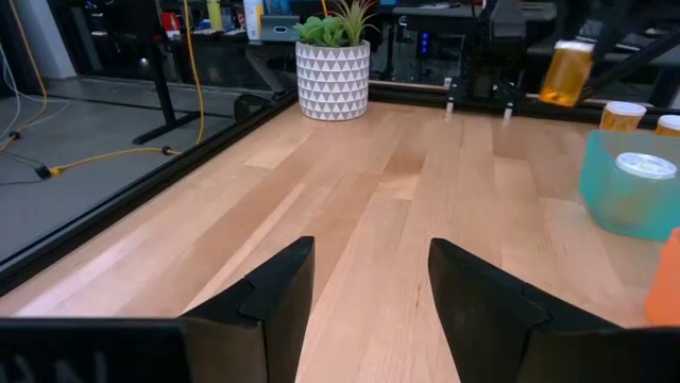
Q: How far am I from the white cap at pixel column 643, row 165, measured at the fingertips?
A: 13.7 in, roughly.
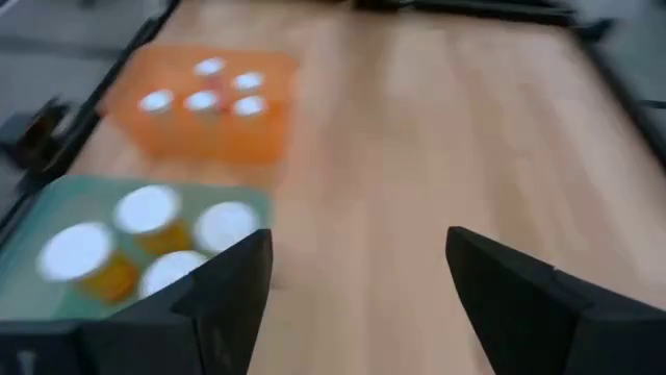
Q: How far am I from the white cap at pixel column 77, row 251, measured at the fingertips?
A: 9.6 in, roughly.
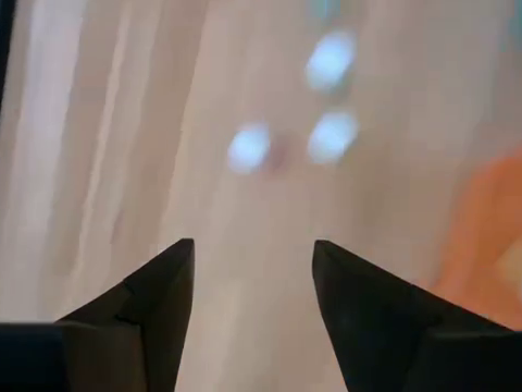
Q: How far am I from the white cap at pixel column 248, row 148, measured at the fingertips?
A: 6.2 in, roughly.
